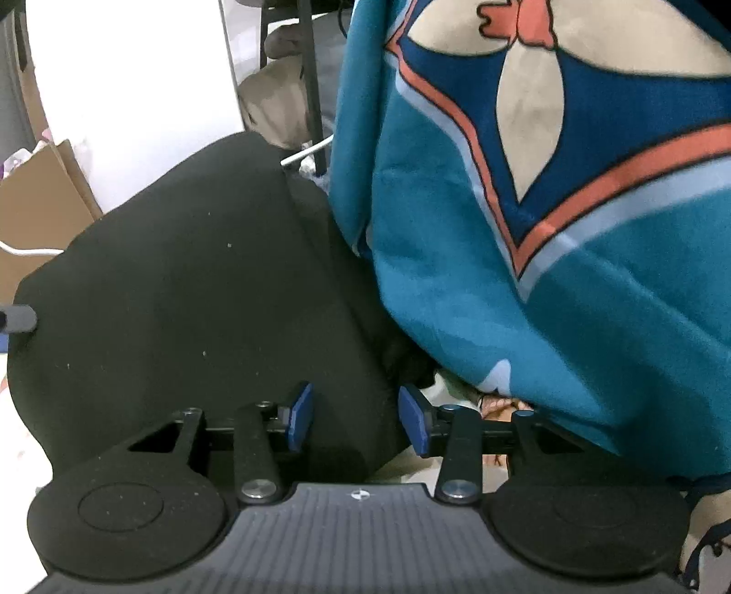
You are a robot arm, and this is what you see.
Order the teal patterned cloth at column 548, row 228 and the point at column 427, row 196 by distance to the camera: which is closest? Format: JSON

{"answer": "teal patterned cloth at column 548, row 228"}

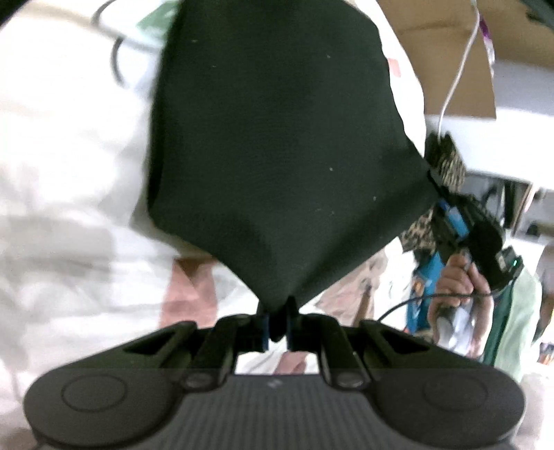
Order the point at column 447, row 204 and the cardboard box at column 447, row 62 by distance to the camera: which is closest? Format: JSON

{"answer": "point at column 447, row 204"}

